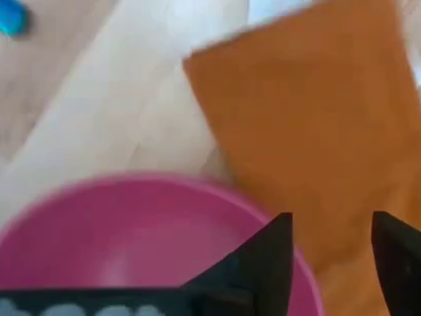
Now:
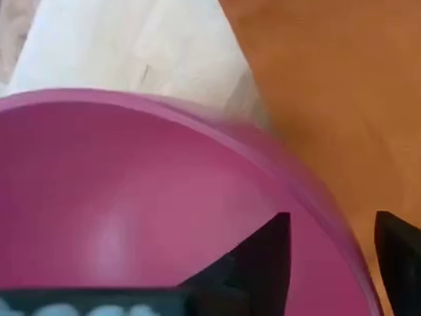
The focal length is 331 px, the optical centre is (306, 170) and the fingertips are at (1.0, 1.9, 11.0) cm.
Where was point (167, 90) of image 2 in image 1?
[153, 163]
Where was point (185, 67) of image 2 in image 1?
[167, 146]
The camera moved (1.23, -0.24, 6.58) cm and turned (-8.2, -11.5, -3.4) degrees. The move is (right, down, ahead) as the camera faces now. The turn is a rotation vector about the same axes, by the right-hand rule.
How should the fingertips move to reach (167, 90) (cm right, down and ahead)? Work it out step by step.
Match in image 1: (153, 163)
Lens distortion: small
Without the rotation = (153, 163) rotated by (8.2, 11.5, 3.4) degrees = (228, 110)
Shift in x = 228 - 167 = 61 px
Pixels from centre = 228 - 306 = -78 px
Depth = (focal length * move right - pixels from centre * move ahead) / shift = (331 * 1.23 - (-78) * 6.58) / 61 = (407.13 - (-513.24)) / 61 = 920.37 / 61 = 15.1 cm
Right of the camera = (x - centre x) * depth / focal length = (167 - 306) * 15.1 / 331 = -6.3 cm
Down from the camera = (y - centre y) * depth / focal length = (90 - 170) * 15.1 / 331 = -3.6 cm
Offset = (right, down, depth) - fingertips = (-6.3, -3.6, 15.1) - (1.0, 1.9, 11.0) = (-7.3, -5.5, 4.1) cm
Is that point where the fingertips would close? no
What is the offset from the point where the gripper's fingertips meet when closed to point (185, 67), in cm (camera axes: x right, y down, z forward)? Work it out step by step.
Match in image 1: (167, 146)
Lens distortion: small
Without the rotation = (167, 146) rotated by (8.2, 11.5, 3.4) degrees = (241, 94)
Shift in x = 241 - 185 = 56 px
Pixels from centre = 241 - 306 = -65 px
Depth = (focal length * move right - pixels from centre * move ahead) / shift = (331 * 1.23 - (-65) * 6.58) / 56 = (407.13 - (-427.7)) / 56 = 834.83 / 56 = 14.9 cm
Right of the camera = (x - centre x) * depth / focal length = (185 - 306) * 14.9 / 331 = -5.4 cm
Down from the camera = (y - centre y) * depth / focal length = (67 - 170) * 14.9 / 331 = -4.6 cm
Offset = (right, down, depth) - fingertips = (-5.4, -4.6, 14.9) - (1.0, 1.9, 11.0) = (-6.4, -6.5, 3.9) cm
Is that point where the fingertips would close? no
